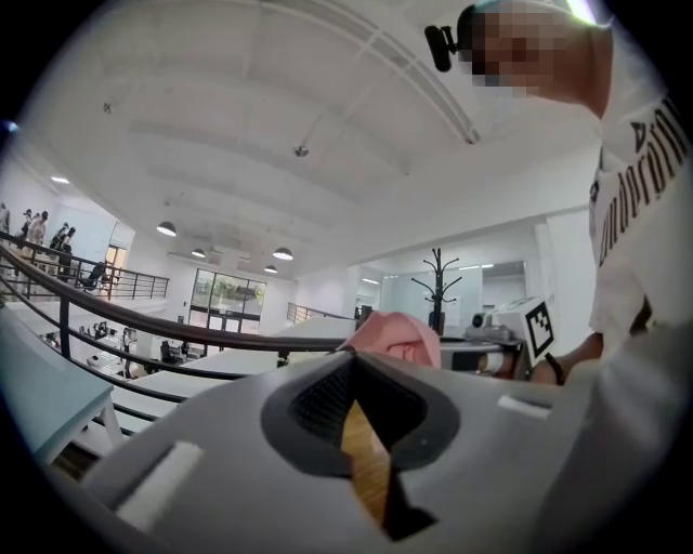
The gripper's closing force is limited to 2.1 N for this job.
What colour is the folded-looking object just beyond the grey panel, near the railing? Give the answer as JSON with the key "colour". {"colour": "pink"}
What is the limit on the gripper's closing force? The closing force is limited to 2.1 N.
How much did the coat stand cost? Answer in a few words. Can't tell from the photo.
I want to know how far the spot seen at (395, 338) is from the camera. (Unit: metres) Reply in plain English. It's roughly 0.12 m from the lens.
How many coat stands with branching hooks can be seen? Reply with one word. One
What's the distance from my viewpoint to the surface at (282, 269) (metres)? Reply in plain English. Somewhere near 6.88 m.
